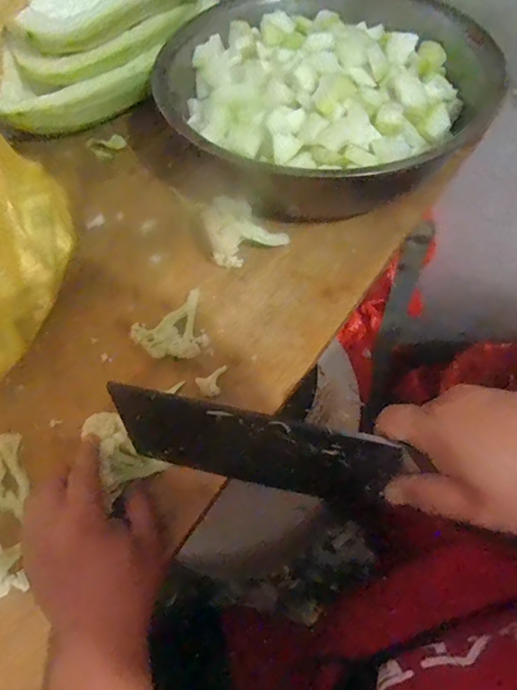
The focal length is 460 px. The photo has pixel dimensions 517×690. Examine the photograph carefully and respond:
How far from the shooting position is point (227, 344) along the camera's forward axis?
469 mm

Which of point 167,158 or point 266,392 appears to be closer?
point 266,392

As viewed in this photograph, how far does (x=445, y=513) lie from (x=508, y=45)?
0.60m

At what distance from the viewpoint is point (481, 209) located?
77.6 cm

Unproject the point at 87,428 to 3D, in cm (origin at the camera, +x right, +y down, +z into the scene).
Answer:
(-14.6, 7.2, 39.1)

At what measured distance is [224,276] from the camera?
0.52 m

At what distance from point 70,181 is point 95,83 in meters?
0.13

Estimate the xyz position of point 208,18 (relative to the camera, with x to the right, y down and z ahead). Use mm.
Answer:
(-67, -438, 623)

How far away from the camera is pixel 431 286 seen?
37.33 inches

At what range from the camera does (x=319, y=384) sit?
0.58m

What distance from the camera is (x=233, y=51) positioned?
581 millimetres

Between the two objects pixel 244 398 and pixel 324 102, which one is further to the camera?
pixel 324 102

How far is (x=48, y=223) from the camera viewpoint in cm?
48.9

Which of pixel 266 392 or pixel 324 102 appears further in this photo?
pixel 324 102

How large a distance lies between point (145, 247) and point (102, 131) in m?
0.23

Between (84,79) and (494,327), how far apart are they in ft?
2.74

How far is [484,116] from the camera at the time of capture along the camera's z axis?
2.171 feet

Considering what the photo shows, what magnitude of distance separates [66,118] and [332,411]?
1.674ft

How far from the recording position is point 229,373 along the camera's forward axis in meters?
0.46

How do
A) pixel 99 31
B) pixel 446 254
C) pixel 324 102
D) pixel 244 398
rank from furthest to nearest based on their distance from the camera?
pixel 446 254 → pixel 99 31 → pixel 324 102 → pixel 244 398

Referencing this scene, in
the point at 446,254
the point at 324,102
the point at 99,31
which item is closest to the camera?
the point at 324,102

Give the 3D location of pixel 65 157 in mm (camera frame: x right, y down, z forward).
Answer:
(-267, -259, 638)

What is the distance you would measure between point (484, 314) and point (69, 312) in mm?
785
